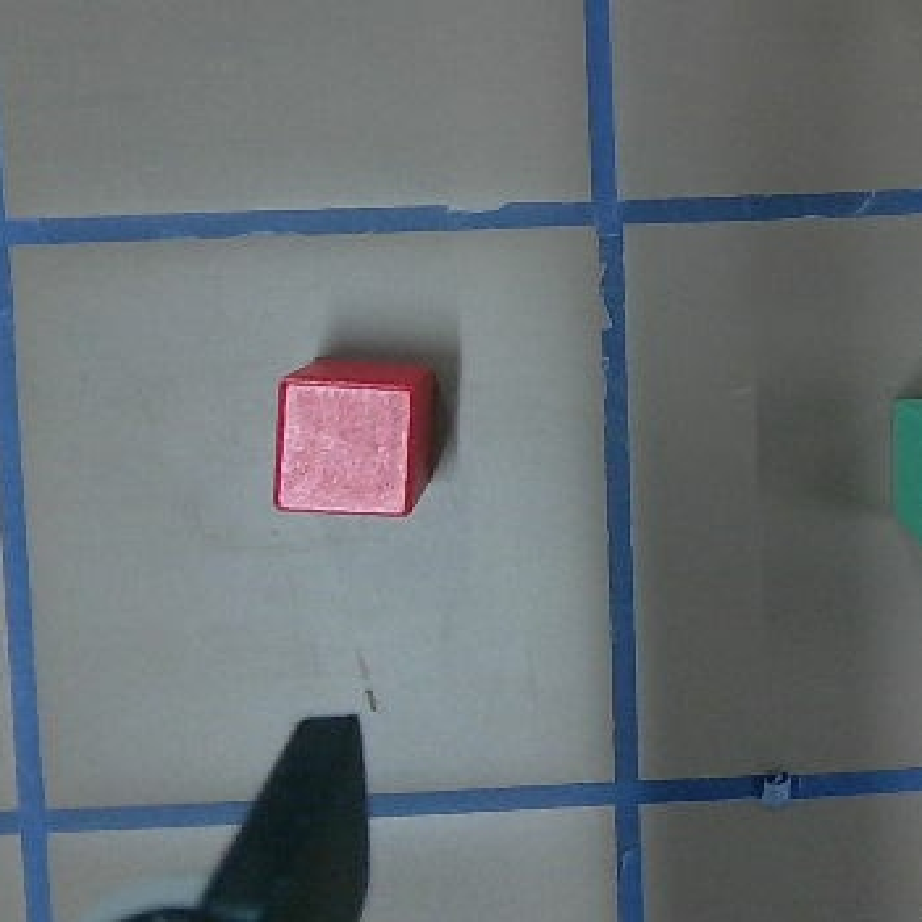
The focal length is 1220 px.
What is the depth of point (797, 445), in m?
0.492
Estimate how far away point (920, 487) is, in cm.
45.6
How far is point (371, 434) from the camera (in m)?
0.440
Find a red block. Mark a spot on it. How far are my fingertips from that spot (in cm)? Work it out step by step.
Where the fingertips would meet: pixel (726, 734), depth ≈ 16.0 cm
Red block: pixel (353, 437), depth ≈ 44.0 cm
Forward = object depth - fingertip depth = 44.0 - 16.0 = 28.0 cm
Right of the fingertips ≈ -11.4 cm
Down from the fingertips ≈ -0.6 cm
Straight-line distance = sqrt(forward^2 + right^2 + down^2) = sqrt(28.0^2 + (-11.4)^2 + (-0.6)^2) = 30.2 cm
